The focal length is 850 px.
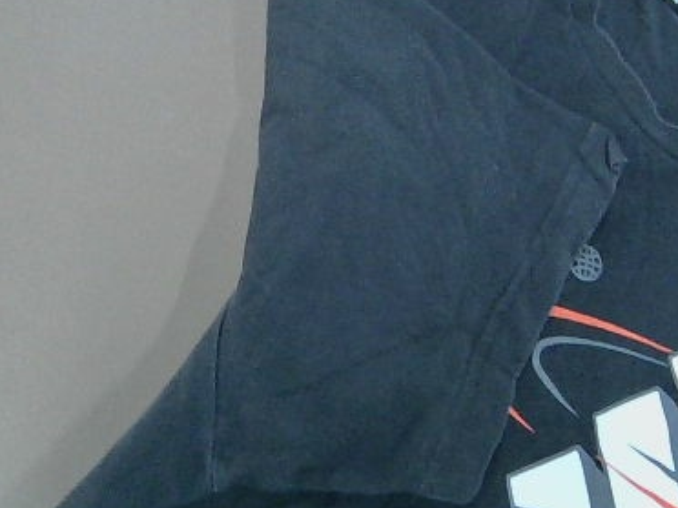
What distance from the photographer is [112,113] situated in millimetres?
352

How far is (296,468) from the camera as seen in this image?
30.2 cm

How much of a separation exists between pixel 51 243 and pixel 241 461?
111 millimetres

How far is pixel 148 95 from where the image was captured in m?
0.358

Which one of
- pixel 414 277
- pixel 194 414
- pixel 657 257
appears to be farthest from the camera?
pixel 657 257

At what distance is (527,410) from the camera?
0.338m

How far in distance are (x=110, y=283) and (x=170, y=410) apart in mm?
58

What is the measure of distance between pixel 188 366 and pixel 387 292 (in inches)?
3.18

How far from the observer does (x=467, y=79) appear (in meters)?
0.379

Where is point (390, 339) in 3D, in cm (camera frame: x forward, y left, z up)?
(32.5, -2.0, -3.3)

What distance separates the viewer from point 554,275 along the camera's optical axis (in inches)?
13.97

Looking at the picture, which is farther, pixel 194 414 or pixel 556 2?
pixel 556 2

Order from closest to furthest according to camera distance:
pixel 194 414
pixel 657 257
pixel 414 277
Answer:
1. pixel 194 414
2. pixel 414 277
3. pixel 657 257

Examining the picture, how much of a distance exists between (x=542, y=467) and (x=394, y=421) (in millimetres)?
64

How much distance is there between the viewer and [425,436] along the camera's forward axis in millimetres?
319

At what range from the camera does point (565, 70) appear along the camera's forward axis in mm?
395

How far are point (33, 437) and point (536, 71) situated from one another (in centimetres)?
26.6

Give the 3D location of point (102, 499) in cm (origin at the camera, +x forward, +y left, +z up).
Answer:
(28.5, 7.9, -8.2)

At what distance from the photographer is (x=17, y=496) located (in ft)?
0.960

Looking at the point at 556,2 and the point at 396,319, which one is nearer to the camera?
the point at 396,319

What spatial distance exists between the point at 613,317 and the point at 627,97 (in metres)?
0.107

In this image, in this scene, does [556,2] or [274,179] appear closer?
[274,179]

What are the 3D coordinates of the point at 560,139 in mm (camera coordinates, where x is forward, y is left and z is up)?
(379, -99, 52)
